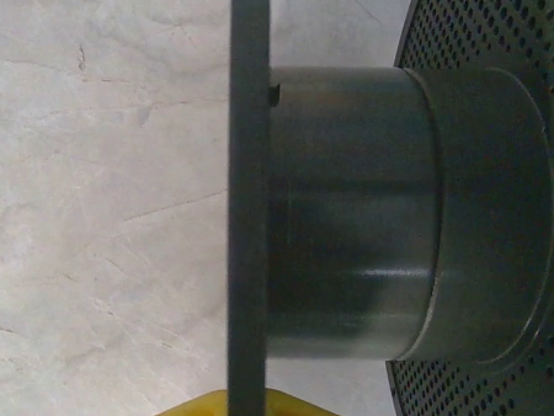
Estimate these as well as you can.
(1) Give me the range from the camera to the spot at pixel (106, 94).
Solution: 0.236 m
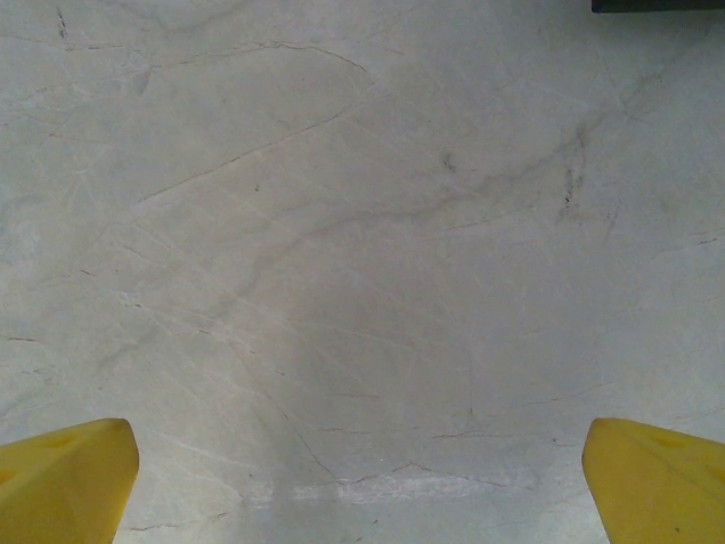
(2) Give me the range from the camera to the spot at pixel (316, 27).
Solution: 0.197 m
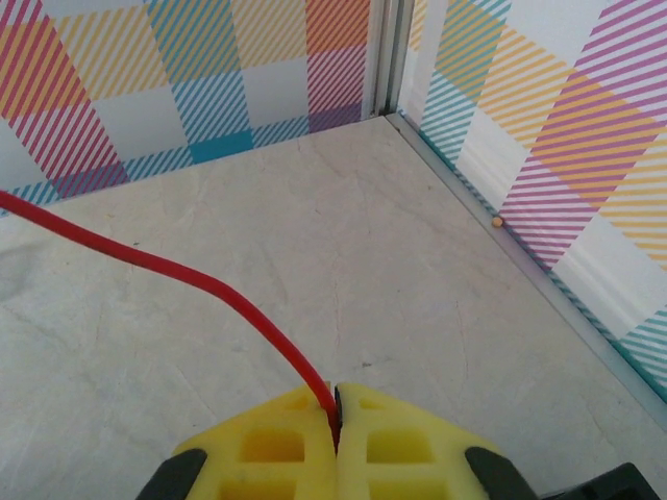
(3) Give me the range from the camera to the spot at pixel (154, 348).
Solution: 0.357 m
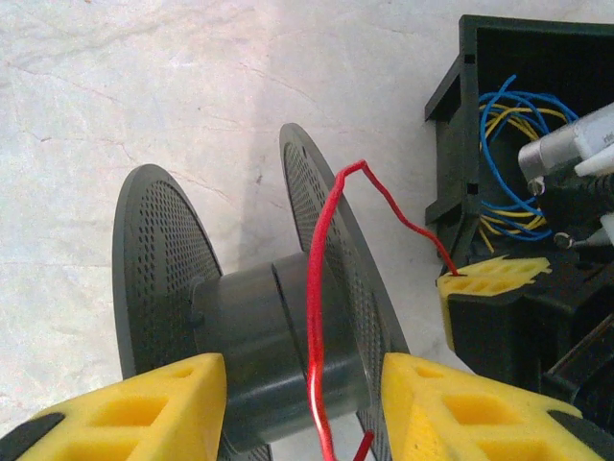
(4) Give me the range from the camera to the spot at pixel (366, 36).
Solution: 0.338 m
